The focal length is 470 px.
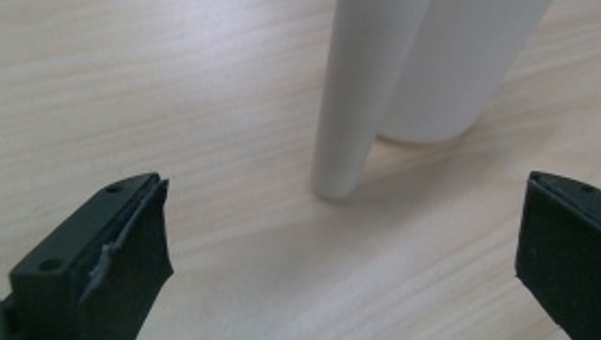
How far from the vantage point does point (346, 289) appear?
16.1 cm

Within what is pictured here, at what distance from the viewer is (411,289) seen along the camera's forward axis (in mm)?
164

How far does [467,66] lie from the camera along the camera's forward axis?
16.0 centimetres

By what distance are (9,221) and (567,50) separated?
0.898ft

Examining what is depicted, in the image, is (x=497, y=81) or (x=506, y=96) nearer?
(x=497, y=81)

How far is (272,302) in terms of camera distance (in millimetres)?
155

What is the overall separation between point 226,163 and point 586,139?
0.540 feet

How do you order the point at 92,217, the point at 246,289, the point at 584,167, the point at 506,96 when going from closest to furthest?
the point at 92,217 → the point at 246,289 → the point at 584,167 → the point at 506,96

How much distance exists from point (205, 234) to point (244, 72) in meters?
0.083

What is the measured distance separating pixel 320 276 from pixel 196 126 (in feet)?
0.261

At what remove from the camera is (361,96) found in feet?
0.420

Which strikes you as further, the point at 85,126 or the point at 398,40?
the point at 85,126

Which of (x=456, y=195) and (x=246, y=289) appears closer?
(x=246, y=289)

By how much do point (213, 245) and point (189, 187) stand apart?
26 millimetres

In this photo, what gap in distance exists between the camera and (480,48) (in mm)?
153

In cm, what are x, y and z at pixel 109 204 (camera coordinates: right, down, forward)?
(-3.3, 0.6, 8.2)

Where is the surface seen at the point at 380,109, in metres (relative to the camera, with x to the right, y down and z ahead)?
(0.023, -0.018, 0.137)

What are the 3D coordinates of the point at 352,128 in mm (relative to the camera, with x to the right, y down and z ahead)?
(16, -12, 141)

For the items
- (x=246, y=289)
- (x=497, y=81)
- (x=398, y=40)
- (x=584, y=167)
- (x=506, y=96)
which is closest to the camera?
(x=398, y=40)

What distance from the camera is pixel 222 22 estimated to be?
23.3 cm

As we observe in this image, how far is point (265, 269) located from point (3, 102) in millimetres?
127

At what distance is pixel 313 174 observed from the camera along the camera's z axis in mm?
173

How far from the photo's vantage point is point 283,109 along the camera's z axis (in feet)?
0.671
